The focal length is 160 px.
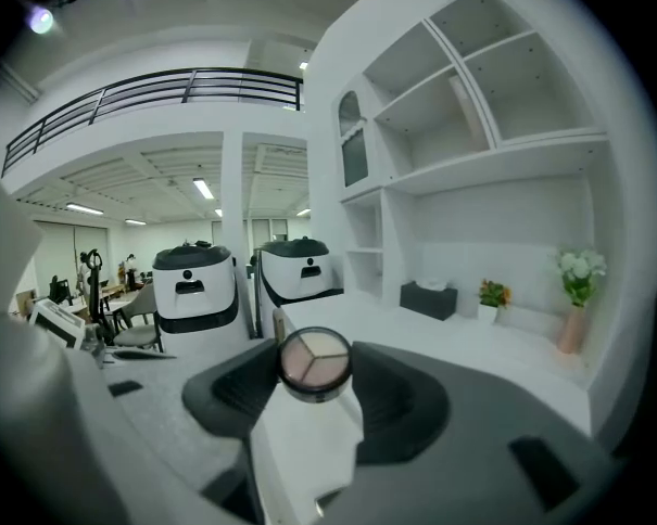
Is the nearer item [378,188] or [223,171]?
[378,188]

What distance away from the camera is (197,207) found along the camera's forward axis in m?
3.42

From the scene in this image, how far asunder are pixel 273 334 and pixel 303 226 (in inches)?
147.22

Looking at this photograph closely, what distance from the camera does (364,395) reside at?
7.8cm

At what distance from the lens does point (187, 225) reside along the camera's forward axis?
139.51 inches

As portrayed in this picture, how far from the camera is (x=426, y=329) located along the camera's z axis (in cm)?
49.3

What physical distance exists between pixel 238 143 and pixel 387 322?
6.667 feet

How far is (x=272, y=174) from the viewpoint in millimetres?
2878

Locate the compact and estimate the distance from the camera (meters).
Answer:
(316, 361), 0.091 meters

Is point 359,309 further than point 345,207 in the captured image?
No

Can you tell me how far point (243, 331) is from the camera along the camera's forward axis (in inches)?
40.22

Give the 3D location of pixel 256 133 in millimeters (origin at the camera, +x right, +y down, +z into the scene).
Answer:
(-778, -1458, 1463)

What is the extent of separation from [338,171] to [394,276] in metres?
0.60

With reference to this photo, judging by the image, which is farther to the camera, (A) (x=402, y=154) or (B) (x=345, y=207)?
(B) (x=345, y=207)

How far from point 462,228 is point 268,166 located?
3.08 m

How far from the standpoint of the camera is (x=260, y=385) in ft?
0.23

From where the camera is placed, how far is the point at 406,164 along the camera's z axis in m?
0.66

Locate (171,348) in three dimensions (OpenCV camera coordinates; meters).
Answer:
(-0.926, 0.522, 0.656)
